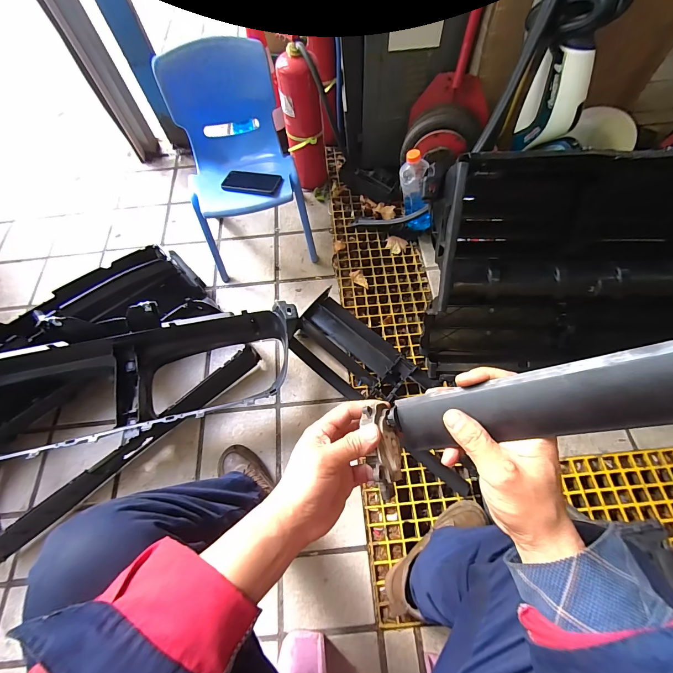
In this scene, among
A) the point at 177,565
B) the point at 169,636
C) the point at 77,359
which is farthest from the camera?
the point at 77,359

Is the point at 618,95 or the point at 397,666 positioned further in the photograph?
the point at 618,95

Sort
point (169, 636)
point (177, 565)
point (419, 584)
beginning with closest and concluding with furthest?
point (169, 636), point (177, 565), point (419, 584)

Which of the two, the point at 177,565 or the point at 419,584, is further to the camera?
the point at 419,584

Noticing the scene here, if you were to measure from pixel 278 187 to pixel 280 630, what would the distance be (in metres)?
1.082

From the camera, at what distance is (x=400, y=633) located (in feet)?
2.302

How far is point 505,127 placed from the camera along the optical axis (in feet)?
3.477

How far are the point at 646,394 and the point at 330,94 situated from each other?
4.621ft

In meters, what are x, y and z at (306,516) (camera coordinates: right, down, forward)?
(-0.027, 0.167, 0.302)

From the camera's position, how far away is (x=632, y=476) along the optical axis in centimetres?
81.9

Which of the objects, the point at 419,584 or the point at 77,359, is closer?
the point at 419,584

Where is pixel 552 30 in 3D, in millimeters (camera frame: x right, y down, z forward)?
(553, -781, 830)

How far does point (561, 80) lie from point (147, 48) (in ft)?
4.401

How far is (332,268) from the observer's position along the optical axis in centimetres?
113.1

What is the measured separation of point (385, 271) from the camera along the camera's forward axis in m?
1.138

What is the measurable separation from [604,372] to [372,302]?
0.856 metres

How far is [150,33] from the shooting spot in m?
1.958

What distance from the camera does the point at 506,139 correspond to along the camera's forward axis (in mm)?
1076

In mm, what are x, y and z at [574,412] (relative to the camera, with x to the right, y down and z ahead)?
(188, 60, 256)

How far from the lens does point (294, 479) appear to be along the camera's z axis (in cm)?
31.7

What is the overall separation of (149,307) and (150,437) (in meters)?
0.362

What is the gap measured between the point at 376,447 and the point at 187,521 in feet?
0.847

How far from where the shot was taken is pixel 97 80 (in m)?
1.167
